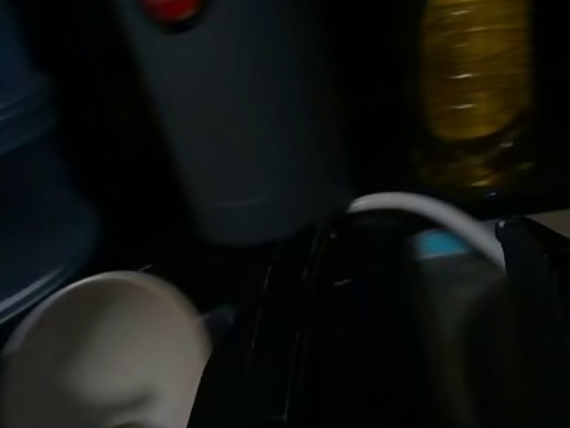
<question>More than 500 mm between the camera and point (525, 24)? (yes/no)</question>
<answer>No.</answer>
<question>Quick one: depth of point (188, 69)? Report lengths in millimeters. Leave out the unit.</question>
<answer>309</answer>
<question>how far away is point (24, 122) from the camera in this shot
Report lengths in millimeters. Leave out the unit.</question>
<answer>322</answer>
